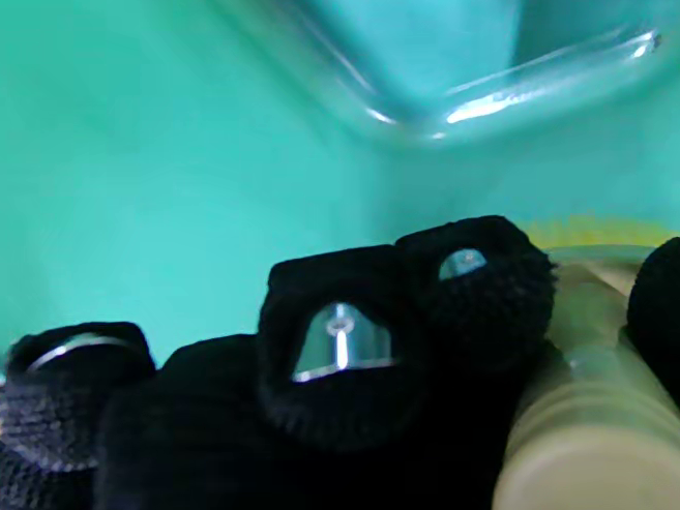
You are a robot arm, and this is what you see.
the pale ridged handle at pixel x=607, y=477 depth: 5.3 centimeters.
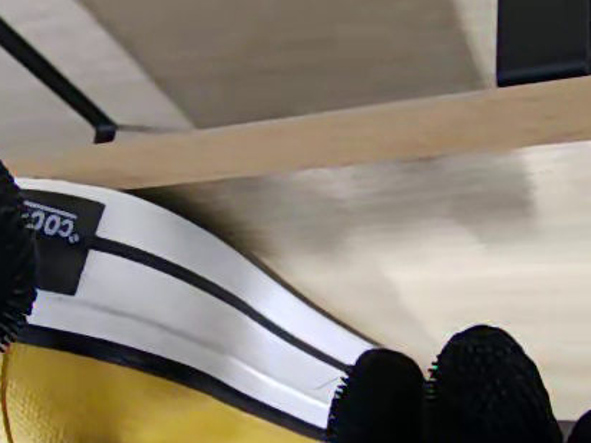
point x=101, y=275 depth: 12.5 centimeters.
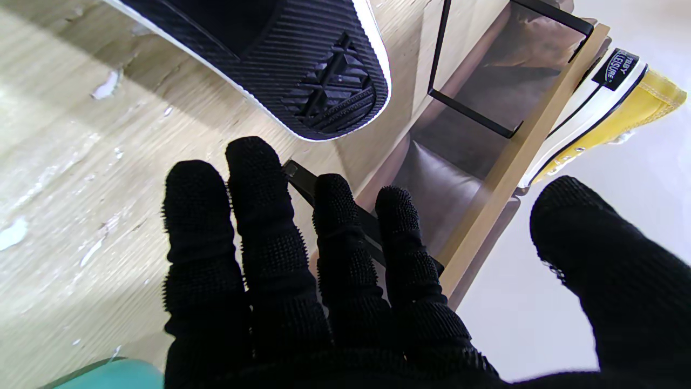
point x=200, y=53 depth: 9.3 centimeters.
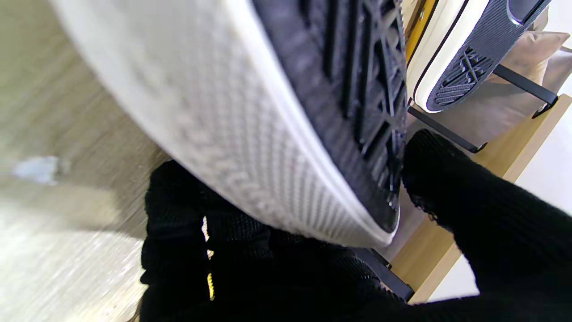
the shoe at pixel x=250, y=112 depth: 3.9 centimeters.
